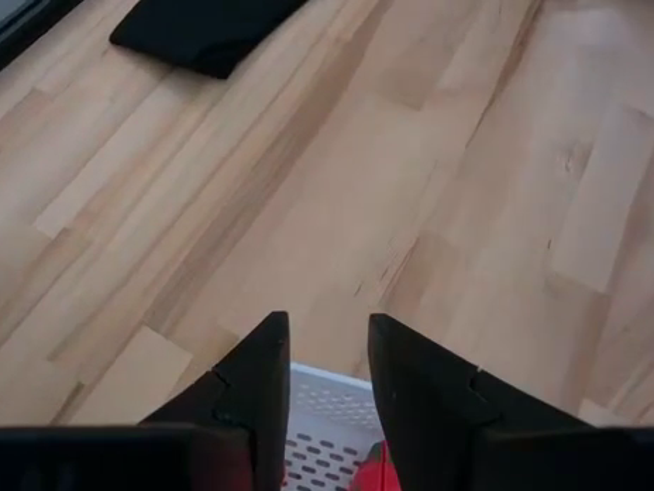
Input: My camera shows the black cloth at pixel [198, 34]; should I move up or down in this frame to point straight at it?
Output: up
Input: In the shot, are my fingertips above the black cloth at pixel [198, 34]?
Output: no
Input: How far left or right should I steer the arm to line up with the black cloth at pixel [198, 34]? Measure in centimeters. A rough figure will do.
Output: left: 9 centimeters
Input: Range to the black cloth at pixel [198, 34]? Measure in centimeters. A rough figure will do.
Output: 40 centimeters
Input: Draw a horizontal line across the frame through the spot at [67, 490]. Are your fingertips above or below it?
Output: above
